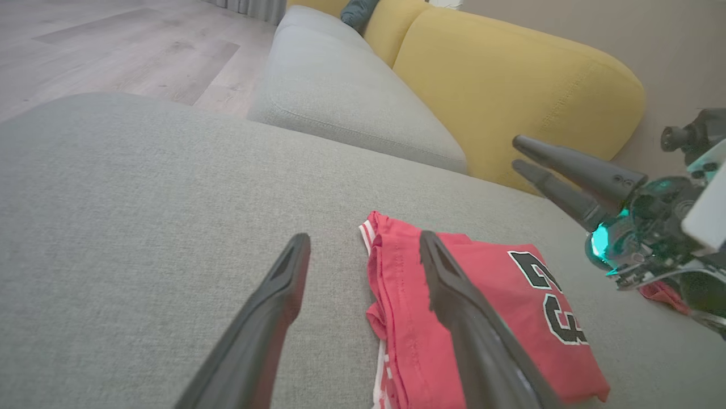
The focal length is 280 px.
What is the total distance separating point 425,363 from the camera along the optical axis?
0.178 m

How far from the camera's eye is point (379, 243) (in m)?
0.223

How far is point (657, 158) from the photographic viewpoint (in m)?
0.645

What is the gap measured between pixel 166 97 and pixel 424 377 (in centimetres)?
135.3

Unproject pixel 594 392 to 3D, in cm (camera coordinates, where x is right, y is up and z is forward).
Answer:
(18.4, -14.0, 20.9)

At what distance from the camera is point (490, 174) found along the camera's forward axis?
74.6 cm

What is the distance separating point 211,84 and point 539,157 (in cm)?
154.5

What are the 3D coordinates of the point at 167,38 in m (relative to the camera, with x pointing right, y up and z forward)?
(-1.164, 1.058, 1.585)

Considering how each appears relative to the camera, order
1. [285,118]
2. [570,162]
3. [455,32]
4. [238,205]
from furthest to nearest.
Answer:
[455,32] → [285,118] → [238,205] → [570,162]

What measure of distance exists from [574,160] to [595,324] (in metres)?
0.242

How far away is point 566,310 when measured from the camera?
24.8 centimetres

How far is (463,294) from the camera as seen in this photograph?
74 millimetres

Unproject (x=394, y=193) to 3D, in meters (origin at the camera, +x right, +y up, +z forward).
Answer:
(0.040, 0.030, 0.354)

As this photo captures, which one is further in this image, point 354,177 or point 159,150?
point 354,177

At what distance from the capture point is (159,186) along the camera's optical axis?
0.237m

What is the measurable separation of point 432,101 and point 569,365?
1.021 metres

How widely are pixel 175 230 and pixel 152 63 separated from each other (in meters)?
1.552

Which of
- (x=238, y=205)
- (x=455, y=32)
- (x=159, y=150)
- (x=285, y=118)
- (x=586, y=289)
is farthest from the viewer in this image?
(x=455, y=32)

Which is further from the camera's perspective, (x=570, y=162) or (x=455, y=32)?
(x=455, y=32)

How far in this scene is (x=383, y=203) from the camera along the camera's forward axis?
0.328 meters

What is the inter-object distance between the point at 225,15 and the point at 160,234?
3.319 meters

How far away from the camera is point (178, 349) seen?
0.156 m

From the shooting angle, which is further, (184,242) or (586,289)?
(586,289)
